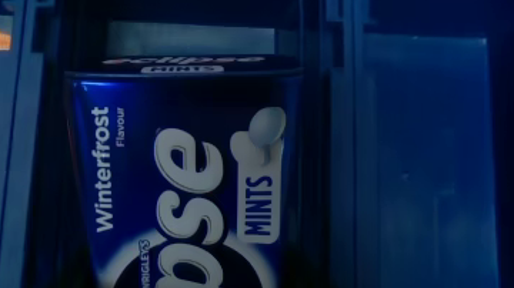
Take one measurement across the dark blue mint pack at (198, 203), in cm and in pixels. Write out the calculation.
Physical size: about 3.0 cm
Opposite edges: (82, 205), (282, 203)
Apparent size = sqrt((282 - 82)^2 + (205 - 203)^2) = 200 px
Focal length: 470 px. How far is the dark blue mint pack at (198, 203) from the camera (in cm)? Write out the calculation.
Depth = focal length * physical size / apparent size = 470 * 3.0 / 200 = 7.0 cm
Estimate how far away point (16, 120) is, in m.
0.138
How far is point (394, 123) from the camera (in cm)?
21.8
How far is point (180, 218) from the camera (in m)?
0.070
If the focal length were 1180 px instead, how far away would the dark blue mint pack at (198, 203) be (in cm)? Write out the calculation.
Depth = focal length * physical size / apparent size = 1180 * 3.0 / 200 = 17.7 cm
